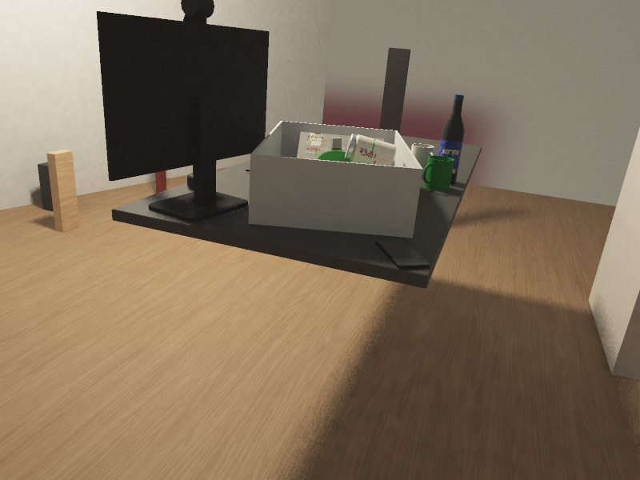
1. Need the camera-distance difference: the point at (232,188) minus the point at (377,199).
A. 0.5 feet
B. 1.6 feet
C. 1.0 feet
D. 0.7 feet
C. 1.0 feet
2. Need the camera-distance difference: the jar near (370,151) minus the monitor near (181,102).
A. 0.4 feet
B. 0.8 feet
B. 0.8 feet
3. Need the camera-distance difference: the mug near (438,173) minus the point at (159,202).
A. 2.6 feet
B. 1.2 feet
B. 1.2 feet
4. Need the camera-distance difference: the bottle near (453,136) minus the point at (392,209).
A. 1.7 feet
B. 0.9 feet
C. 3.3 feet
A. 1.7 feet
